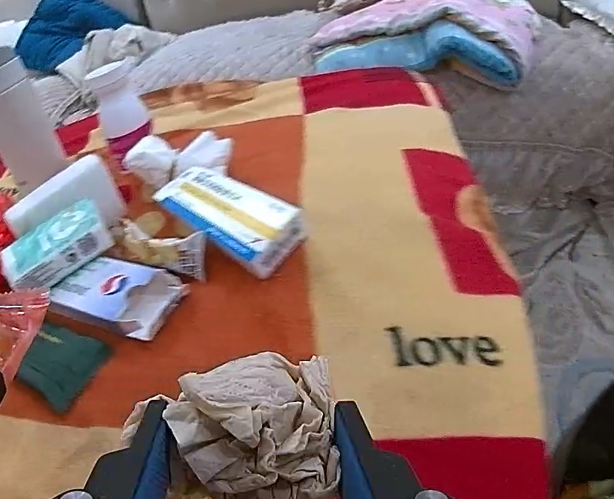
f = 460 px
In camera coordinates, the crumpled brown paper at (258, 444) has a depth of 9.8 centimeters.
Looking at the surface at (199, 318) and the surface at (70, 192), the camera sits closer to the surface at (199, 318).
Between the surface at (528, 103) and the surface at (323, 257), the one more in the foreground is the surface at (323, 257).
The surface at (194, 12) has a depth from the camera of 146.6 centimeters.
In this image, the depth of the surface at (212, 331) is roughly 24.6 centimeters.
From the lens, the surface at (579, 103) is about 87.1 centimeters away.
